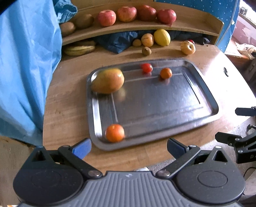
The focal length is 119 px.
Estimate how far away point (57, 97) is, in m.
0.261
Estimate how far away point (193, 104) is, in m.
0.249
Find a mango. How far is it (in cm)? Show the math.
Location: (107, 80)
Opposite edges: (93, 80), (124, 81)
Size in pixels = sqrt((124 - 93)^2 + (81 - 80)^2) = 31 px
Real size: about 6.4 cm
Depth = focal length * real size / size in pixels = 119 * 6.4 / 31 = 24.6 cm
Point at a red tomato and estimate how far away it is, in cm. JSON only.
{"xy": [147, 67], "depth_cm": 27.8}
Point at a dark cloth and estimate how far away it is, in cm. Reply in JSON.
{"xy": [118, 41], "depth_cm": 32.6}
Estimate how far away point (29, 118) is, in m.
0.228
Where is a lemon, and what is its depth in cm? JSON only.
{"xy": [161, 37], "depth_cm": 31.8}
